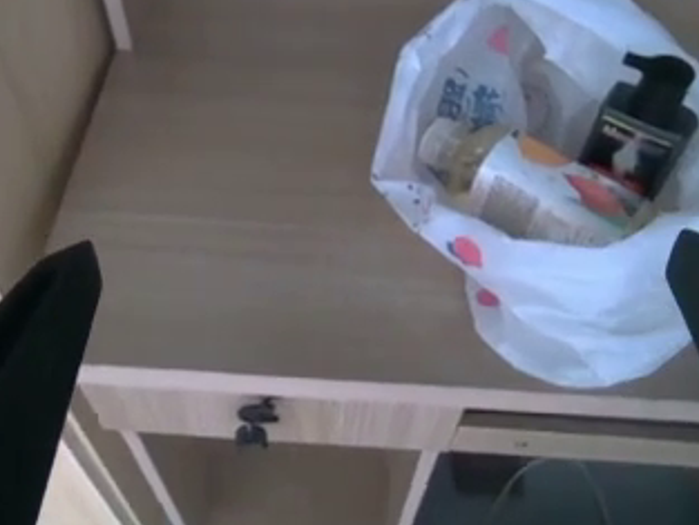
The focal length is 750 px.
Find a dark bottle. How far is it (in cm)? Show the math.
Position in the image: (648, 123)
Endpoints: (619, 180), (676, 58)
Size in pixels = sqrt((676 - 619)^2 + (180 - 58)^2) = 135 px
Physical size: about 8.9 cm
Depth = focal length * physical size / size in pixels = 750 * 8.9 / 135 = 49.4 cm
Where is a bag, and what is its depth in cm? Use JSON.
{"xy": [577, 320], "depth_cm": 45.0}
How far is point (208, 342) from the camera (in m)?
0.513
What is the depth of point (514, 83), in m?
0.604
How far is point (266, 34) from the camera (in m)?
0.703
